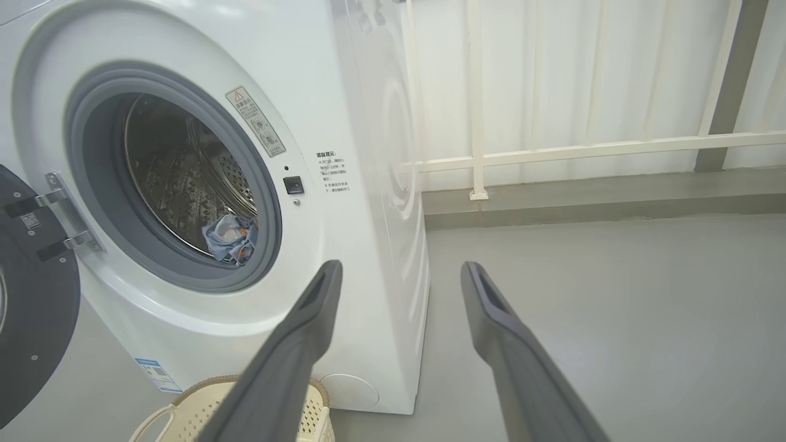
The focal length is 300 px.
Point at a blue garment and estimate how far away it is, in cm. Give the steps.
Position in the image: (230, 234)
Endpoints: (224, 258), (232, 215)
Size in the image = sqrt((232 - 224)**2 + (258 - 215)**2) = 44 px
Physical size ~ 8.2 cm
Depth = focal length * physical size / size in the image = 300 * 8.2 / 44 = 55.9 cm
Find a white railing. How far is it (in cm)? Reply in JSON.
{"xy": [645, 145], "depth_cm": 109.8}
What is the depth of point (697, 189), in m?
1.06
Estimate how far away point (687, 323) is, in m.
0.66
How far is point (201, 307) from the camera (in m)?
0.54
